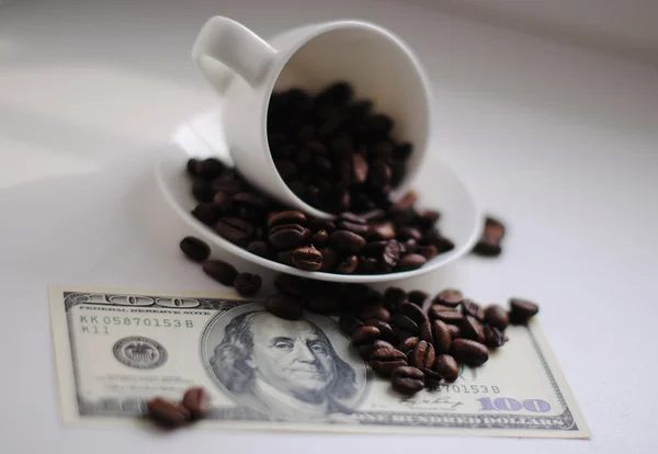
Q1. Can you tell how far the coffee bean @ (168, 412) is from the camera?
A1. 37.2 centimeters, roughly.

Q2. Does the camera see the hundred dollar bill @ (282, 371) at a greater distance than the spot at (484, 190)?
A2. No.

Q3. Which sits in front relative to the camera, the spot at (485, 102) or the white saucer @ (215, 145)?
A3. The white saucer @ (215, 145) is closer to the camera.

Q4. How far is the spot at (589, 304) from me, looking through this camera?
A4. Its depth is about 45.5 centimeters.

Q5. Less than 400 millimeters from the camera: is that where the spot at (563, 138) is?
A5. No.

